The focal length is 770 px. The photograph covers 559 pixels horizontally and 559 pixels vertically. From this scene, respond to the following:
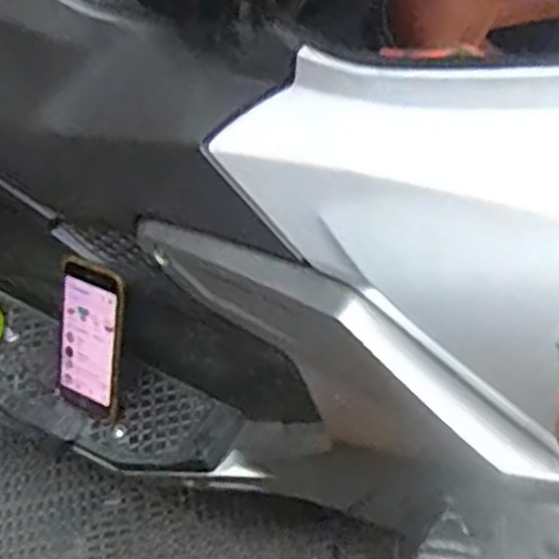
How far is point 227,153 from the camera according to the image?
1.445 feet

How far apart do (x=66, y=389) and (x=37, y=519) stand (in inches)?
12.18

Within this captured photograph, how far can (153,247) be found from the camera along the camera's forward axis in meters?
0.544

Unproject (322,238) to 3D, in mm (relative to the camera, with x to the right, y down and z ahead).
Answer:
(23, -22, 413)

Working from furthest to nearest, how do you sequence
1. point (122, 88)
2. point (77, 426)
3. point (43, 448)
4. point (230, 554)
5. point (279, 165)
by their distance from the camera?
point (43, 448)
point (230, 554)
point (77, 426)
point (122, 88)
point (279, 165)

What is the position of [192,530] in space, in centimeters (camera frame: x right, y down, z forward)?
(-10.2, 29.6, 88.6)

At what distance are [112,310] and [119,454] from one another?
12.5 centimetres

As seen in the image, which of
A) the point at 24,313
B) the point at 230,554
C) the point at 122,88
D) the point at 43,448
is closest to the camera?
the point at 122,88

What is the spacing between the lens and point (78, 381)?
66.5cm

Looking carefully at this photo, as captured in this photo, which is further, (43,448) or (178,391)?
(43,448)

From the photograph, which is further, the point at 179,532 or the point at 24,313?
the point at 179,532

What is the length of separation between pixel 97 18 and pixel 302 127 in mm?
210

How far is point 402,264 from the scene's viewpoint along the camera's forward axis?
39.0 centimetres

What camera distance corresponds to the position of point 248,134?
433mm

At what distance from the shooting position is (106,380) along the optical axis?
644mm

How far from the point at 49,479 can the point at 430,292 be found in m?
0.688

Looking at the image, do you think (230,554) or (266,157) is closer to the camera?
(266,157)

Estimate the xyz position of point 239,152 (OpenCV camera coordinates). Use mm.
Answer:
(-22, -70, 436)

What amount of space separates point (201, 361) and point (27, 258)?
0.820ft

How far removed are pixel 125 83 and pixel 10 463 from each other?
56.7 centimetres

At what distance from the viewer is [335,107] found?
1.288ft

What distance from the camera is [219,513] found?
895mm

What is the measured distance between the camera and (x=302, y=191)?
1.340 feet
